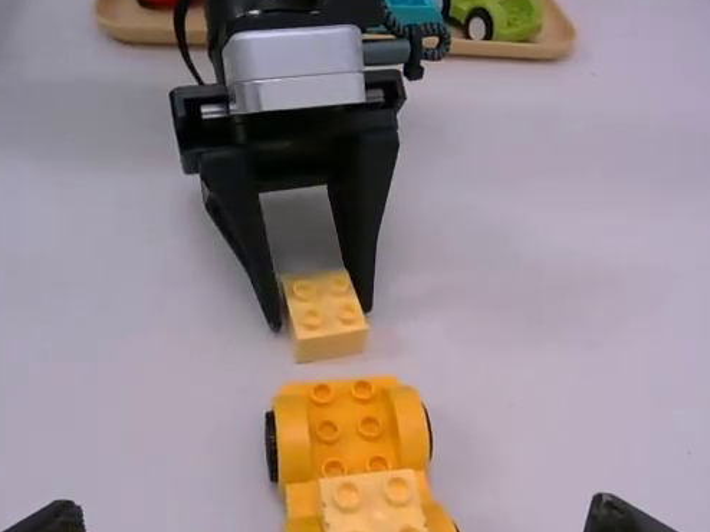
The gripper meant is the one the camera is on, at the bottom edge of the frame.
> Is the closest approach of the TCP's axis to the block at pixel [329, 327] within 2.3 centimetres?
No.
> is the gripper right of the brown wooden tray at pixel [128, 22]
Yes.
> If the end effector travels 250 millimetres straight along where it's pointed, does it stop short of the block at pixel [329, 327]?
No.
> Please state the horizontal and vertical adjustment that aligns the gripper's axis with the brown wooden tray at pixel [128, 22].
Left by 15.4 centimetres, up by 9.3 centimetres.
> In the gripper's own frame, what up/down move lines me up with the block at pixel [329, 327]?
Down by 3.6 centimetres.
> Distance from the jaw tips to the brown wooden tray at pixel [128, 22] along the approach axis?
Roughly 40.7 centimetres.
